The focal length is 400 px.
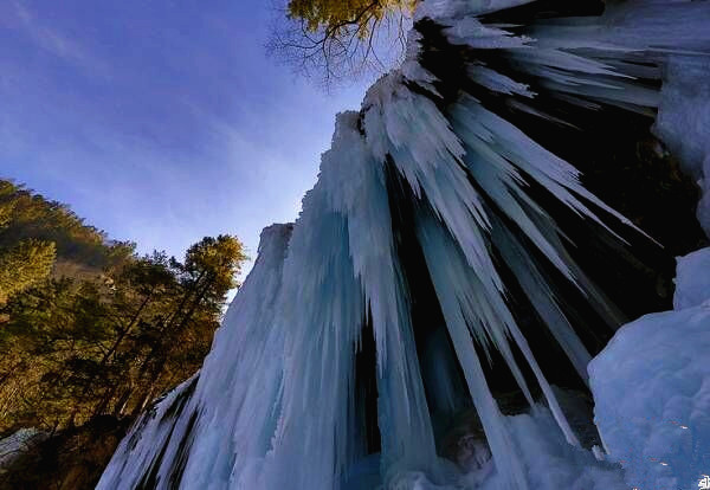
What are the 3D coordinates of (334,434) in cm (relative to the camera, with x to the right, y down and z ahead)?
(-11, 99, 209)

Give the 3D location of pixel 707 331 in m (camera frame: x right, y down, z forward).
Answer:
(0.87, 0.22, 0.99)

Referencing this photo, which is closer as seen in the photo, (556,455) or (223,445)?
(556,455)

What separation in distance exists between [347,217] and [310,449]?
1305 mm

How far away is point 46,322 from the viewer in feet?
66.2

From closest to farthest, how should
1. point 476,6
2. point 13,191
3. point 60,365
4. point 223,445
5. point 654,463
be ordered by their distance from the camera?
point 654,463 → point 476,6 → point 223,445 → point 60,365 → point 13,191

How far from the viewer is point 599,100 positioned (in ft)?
6.58

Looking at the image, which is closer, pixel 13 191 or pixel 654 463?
pixel 654 463

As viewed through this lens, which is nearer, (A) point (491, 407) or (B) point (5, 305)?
(A) point (491, 407)

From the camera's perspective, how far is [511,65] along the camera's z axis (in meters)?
2.04

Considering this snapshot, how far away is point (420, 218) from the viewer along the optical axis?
2.42m

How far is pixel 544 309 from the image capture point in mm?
2168

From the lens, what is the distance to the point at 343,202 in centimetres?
241

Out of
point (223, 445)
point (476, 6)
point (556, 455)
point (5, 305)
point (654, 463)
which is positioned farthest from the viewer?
point (5, 305)

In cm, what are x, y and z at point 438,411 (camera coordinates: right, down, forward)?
(54, 107, 257)

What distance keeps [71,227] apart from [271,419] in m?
84.7

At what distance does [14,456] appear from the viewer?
553 inches

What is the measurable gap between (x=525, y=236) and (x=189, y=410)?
403cm

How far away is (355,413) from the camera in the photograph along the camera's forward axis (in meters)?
2.54

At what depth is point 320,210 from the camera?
8.40ft

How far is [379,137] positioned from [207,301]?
16.9 meters

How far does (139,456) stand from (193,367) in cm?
1059

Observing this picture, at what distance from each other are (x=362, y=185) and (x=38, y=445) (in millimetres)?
15111
